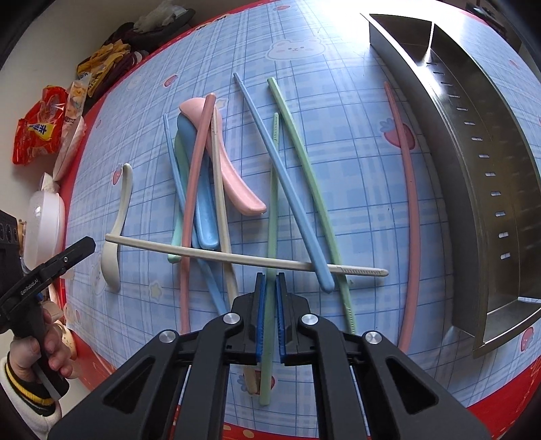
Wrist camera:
Distance of the surface at (x=197, y=196) relative to the surface at (x=405, y=280) in cm? 15.1 cm.
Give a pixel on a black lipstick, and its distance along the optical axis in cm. No black lipstick visible.
What depth would a depth sensor at the camera report for the surface at (x=135, y=72) in cm? 31.6 cm.
